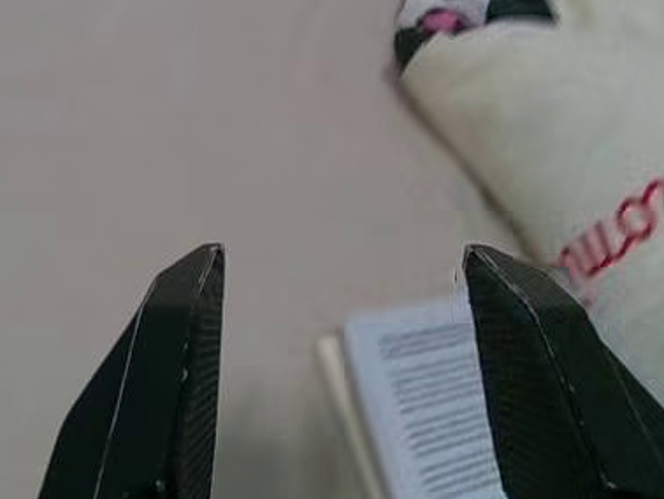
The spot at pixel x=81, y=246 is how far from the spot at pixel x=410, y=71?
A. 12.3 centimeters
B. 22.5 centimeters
B. 22.5 centimeters
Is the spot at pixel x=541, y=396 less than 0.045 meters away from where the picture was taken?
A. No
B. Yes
A. No
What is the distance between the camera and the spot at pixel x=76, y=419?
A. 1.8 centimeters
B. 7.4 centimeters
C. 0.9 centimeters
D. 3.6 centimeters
B. 7.4 centimeters
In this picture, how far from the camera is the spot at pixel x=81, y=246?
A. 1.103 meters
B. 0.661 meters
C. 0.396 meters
C. 0.396 meters
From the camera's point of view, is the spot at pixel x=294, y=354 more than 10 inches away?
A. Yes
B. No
A. Yes
